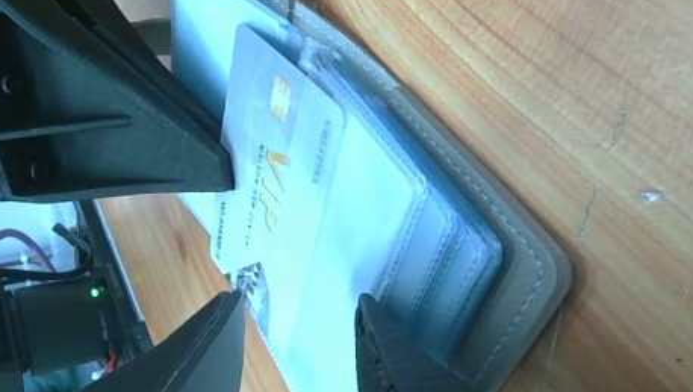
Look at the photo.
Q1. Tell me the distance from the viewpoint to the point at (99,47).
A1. about 20.0 cm

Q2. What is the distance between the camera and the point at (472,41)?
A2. about 12.5 cm

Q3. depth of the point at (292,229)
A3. about 17.7 cm

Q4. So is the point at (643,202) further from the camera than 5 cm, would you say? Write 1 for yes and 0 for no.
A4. 1

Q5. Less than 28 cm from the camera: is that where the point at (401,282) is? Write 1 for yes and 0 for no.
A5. 1

